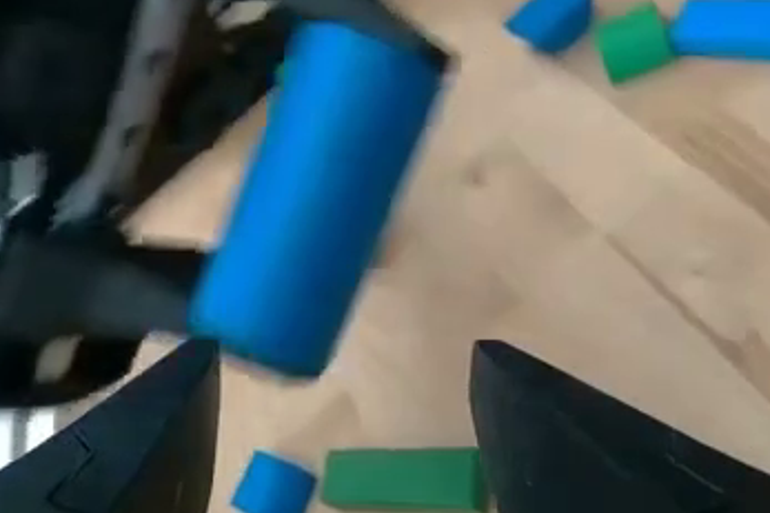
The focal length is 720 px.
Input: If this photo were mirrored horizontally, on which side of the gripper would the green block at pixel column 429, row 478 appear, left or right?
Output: Left.
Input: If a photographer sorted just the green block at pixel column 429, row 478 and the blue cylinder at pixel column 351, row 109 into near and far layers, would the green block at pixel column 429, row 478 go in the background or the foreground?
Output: The background.
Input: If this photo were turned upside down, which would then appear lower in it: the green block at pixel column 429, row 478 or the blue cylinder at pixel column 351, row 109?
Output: The blue cylinder.
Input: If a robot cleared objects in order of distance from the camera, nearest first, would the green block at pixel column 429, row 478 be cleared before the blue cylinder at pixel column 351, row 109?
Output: No.
